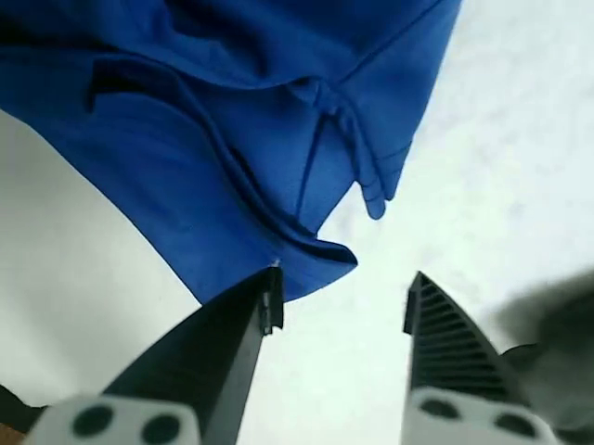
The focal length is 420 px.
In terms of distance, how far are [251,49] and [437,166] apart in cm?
7.3

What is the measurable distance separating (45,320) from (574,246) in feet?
0.792

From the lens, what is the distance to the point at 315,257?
16.3 cm

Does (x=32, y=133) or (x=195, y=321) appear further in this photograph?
(x=32, y=133)

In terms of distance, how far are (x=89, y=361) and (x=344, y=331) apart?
142 mm

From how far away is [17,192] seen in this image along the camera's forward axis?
6.82 inches

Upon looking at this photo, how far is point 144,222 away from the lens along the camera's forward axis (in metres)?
0.171

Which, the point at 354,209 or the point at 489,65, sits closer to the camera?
the point at 489,65

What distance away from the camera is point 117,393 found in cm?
7.9

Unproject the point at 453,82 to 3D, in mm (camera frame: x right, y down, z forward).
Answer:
(50, -41, 130)

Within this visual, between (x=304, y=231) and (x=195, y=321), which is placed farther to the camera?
(x=304, y=231)

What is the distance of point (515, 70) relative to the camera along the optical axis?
12.6cm

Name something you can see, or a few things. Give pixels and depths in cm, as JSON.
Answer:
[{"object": "blue shirt", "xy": [233, 121], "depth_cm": 14.0}]

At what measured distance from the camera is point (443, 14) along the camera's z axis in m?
0.112

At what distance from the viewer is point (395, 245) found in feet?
0.542

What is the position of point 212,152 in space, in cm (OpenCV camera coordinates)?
(-2.7, -2.2, 14.4)

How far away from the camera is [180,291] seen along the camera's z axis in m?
0.194

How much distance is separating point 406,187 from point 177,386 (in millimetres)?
103
